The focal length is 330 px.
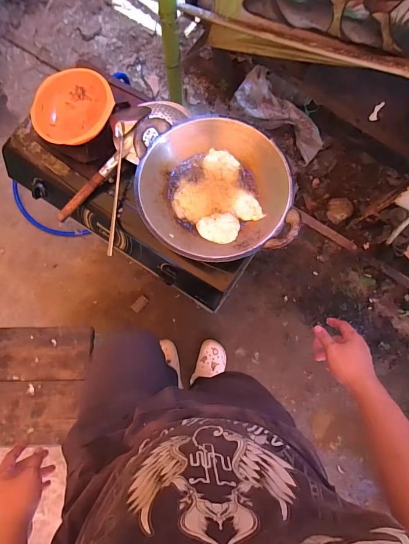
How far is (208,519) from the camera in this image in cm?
23.7

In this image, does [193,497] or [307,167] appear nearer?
[193,497]

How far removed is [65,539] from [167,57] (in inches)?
48.43

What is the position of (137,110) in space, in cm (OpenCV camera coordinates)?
(-16.9, -41.1, 82.5)

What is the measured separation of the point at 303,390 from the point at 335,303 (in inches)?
14.64

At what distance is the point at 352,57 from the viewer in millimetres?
796

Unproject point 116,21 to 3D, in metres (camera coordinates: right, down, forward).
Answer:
(-0.383, -1.094, 1.416)

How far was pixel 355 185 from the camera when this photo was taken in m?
1.381

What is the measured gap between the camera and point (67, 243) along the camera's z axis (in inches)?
55.59

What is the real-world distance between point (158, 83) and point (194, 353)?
46.31 inches

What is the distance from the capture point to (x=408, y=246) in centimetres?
131.6

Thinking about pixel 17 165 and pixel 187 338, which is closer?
pixel 17 165

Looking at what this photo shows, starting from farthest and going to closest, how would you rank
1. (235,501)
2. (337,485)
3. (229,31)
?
(337,485) → (229,31) → (235,501)

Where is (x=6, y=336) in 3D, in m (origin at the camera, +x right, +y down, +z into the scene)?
(-0.537, 0.175, 0.879)

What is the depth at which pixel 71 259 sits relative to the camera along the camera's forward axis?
1.414 meters

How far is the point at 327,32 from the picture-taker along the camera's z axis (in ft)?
2.600

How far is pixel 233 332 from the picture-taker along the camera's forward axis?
1332 millimetres

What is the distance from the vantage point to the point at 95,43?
4.642 ft

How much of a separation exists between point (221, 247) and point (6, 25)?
1.524m

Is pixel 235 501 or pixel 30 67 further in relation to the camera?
pixel 30 67

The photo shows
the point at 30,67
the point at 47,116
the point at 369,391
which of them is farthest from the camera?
the point at 30,67

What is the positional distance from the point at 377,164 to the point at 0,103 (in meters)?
1.662

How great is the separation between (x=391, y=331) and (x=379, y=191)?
1.905ft
